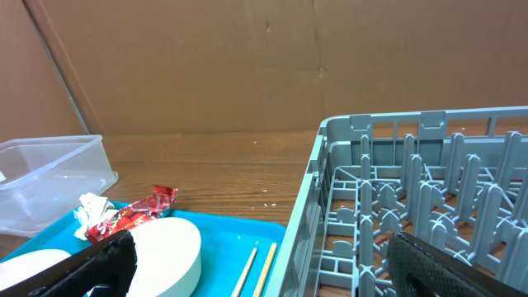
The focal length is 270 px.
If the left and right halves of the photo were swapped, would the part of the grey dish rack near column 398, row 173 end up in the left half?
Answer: yes
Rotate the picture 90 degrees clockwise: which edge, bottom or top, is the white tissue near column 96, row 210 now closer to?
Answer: top
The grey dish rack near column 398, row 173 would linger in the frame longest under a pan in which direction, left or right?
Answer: right
